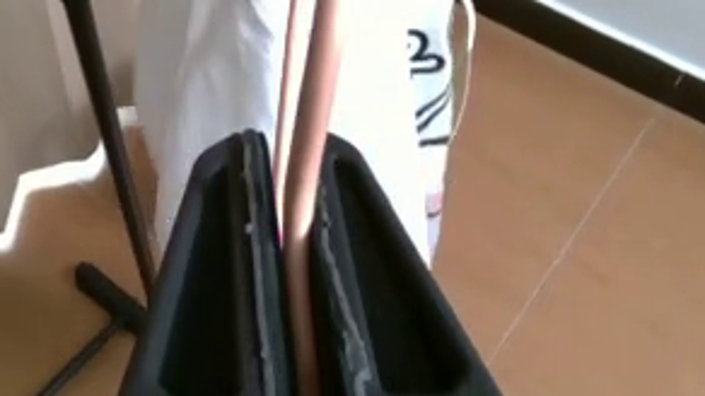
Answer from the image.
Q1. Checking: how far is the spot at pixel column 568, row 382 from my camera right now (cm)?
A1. About 127.3 centimetres.

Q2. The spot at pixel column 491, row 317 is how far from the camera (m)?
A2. About 1.328 metres.

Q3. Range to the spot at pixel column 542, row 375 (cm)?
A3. About 127.8 centimetres.

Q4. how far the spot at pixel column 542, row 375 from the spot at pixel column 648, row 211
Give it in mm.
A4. About 386 millimetres.

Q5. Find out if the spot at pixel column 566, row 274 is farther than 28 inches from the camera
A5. Yes.

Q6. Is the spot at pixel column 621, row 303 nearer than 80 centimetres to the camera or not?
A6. No.

